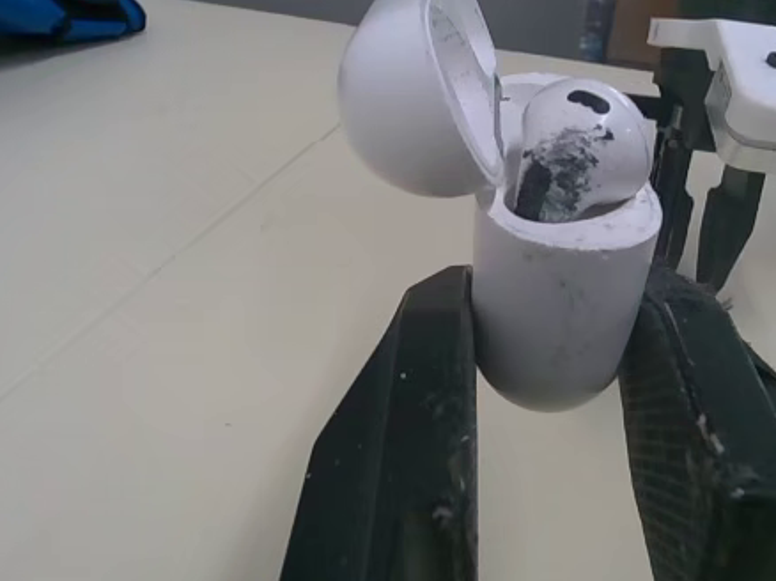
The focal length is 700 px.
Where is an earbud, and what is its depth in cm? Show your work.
Position in the image: (585, 156)
Edge pixels: (580, 216), (591, 80)
Apparent size = √((591 − 580)² + (216 − 80)²) = 136 px
Physical size ≈ 1.5 cm
Distance = focal length × physical size / apparent size = 700 × 1.5 / 136 = 7.7 cm
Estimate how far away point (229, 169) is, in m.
0.368
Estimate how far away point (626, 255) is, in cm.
7.0
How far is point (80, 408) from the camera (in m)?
0.213
